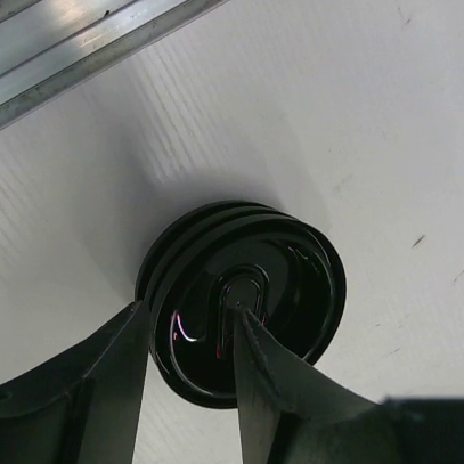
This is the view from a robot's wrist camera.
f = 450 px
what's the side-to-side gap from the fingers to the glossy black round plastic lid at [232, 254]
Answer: Right: 1.6 centimetres
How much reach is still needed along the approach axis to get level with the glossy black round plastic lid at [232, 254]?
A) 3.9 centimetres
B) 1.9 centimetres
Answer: A)
